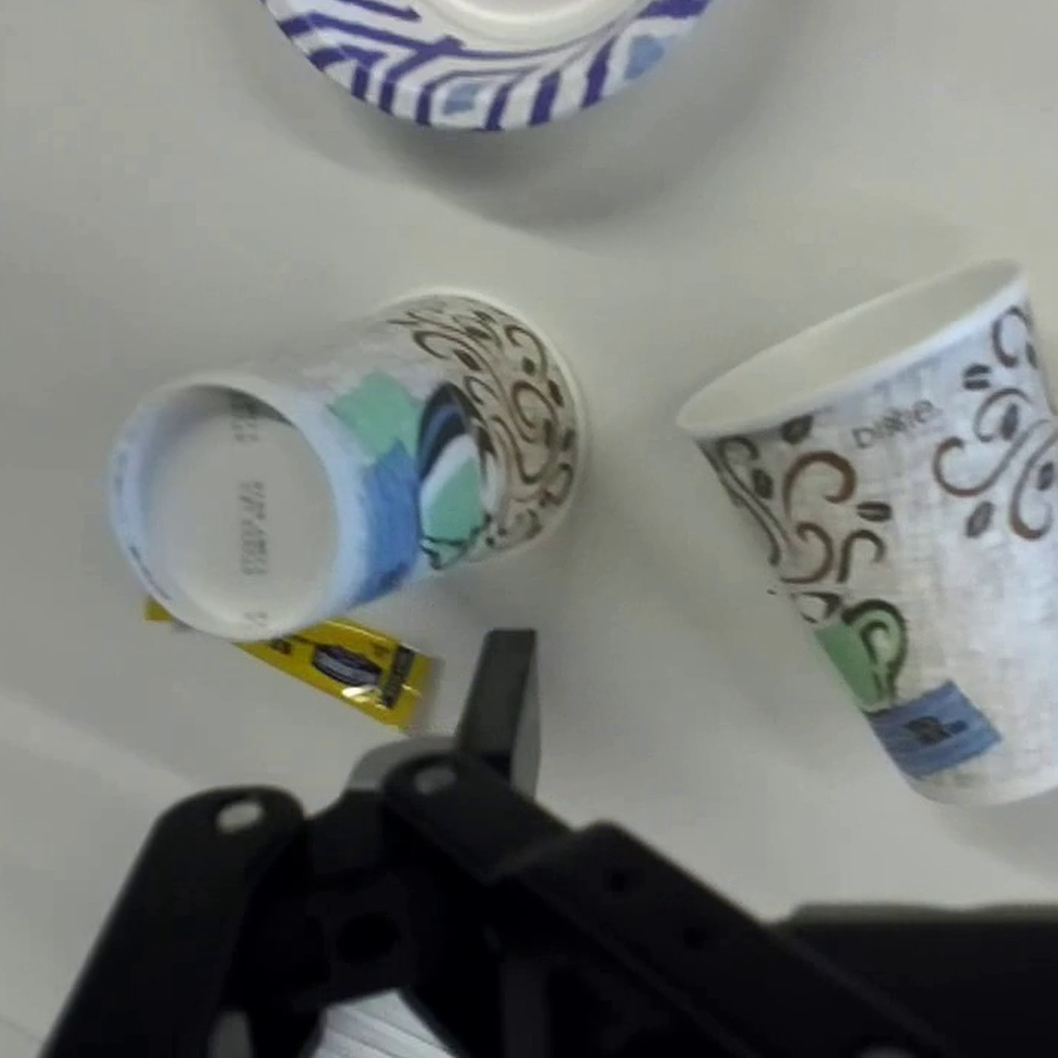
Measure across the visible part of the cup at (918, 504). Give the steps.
Actual size ≈ 13.3 cm
Opposite edges: (836, 318), (1045, 790)
Size in the image = √((1045 - 836)² + (790 - 318)²) = 516 px
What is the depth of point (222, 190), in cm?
34.8
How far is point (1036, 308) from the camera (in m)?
0.284
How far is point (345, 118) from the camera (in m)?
0.329
